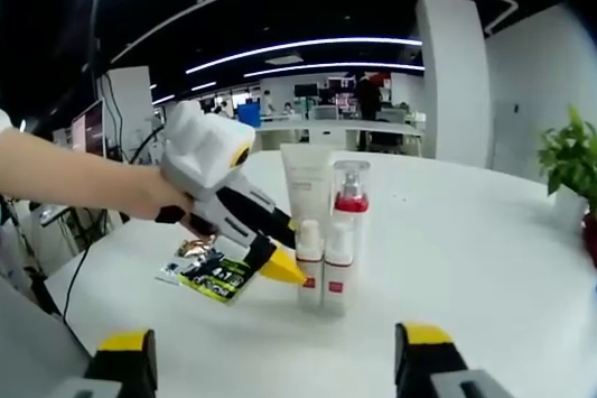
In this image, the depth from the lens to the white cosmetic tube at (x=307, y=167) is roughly 9.7 inches.
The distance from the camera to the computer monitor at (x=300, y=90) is 183.3 inches.
